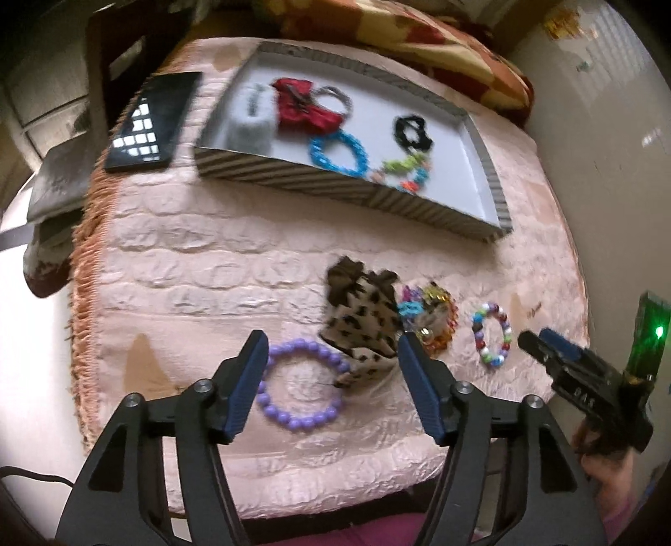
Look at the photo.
- the spot at (532, 255) range from camera (cm): 30.8
- deeper of the spot at (149, 308) and the spot at (291, 200): spot at (291, 200)
- front-most of the spot at (252, 241), the spot at (474, 321): spot at (252, 241)
- the spot at (381, 327) camera depth (cm): 14.8
- point-to-point distance the spot at (262, 285)–the spot at (291, 200) (cm): 7.4
- true distance the spot at (532, 255) to the spot at (149, 308) (cm): 46.4
- range the spot at (474, 321) to the spot at (252, 241) (cm): 21.6
